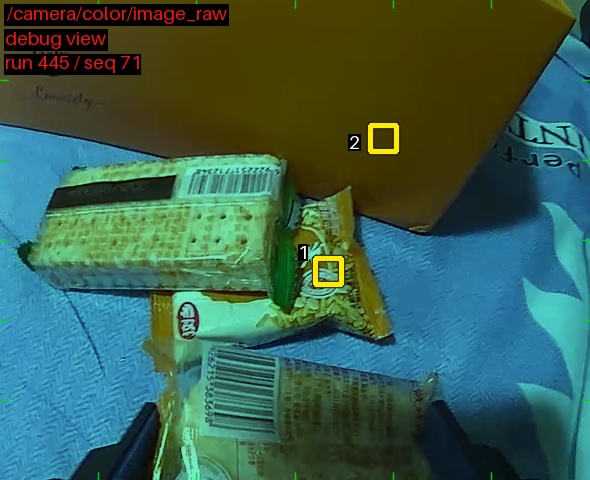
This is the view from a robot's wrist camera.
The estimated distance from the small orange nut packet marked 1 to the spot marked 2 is 0.05 m.
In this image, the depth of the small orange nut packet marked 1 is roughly 0.14 m.
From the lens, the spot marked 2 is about 0.14 m away.
